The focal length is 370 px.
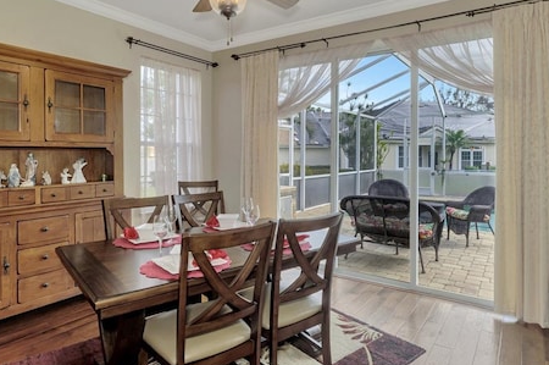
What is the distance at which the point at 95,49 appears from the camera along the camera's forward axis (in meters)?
3.48

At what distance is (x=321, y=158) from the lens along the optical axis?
170 inches

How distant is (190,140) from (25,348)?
2.54 meters

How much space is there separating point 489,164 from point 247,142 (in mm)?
2549

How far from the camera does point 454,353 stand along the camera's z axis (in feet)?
8.29

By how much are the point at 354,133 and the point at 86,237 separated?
2.82 m

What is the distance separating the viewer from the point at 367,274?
393 centimetres

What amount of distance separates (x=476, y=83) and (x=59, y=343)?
378 centimetres

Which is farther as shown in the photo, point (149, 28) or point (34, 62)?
point (149, 28)

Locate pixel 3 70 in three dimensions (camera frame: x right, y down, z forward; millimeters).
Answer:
(-2006, -836, 2683)

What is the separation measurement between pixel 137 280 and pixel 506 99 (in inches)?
116

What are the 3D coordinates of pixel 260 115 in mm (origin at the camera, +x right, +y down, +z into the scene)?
(-163, -798, 4262)

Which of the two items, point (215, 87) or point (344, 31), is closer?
point (344, 31)

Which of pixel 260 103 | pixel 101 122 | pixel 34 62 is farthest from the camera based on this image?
pixel 260 103

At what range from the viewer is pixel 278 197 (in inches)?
168

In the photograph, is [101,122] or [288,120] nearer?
[101,122]

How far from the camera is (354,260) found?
13.9 feet

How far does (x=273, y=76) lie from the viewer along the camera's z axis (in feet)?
13.6

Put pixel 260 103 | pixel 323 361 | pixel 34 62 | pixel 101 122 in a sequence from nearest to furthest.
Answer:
pixel 323 361 → pixel 34 62 → pixel 101 122 → pixel 260 103

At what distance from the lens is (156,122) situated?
407 cm

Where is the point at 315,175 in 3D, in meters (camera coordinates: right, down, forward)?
(0.50, -0.10, 4.46)

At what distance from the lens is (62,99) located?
3.10 m

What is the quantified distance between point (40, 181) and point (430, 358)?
3293mm
